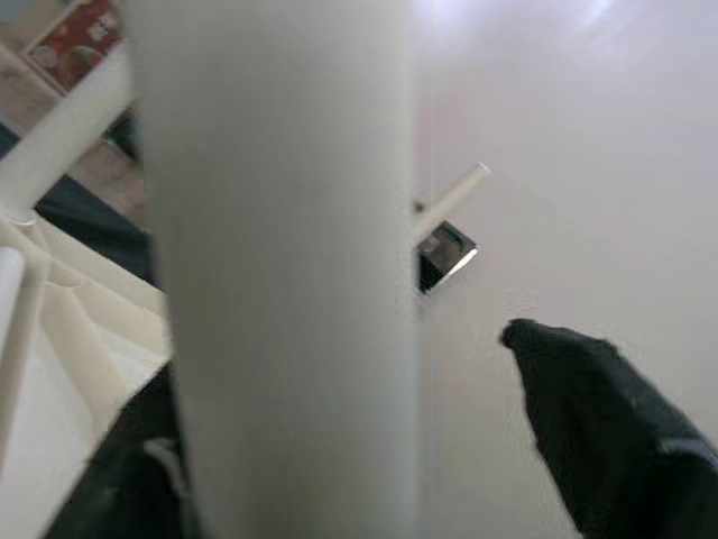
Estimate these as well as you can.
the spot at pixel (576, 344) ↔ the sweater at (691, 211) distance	not in frame
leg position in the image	(281, 281)
